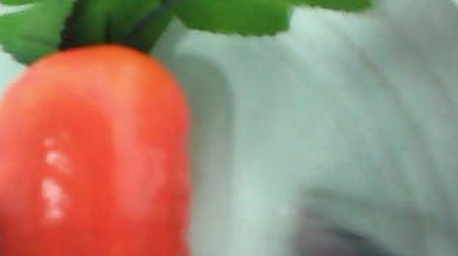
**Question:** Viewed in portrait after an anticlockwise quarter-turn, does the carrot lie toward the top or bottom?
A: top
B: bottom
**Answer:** B

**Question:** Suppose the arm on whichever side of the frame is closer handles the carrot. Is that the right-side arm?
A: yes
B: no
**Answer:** B

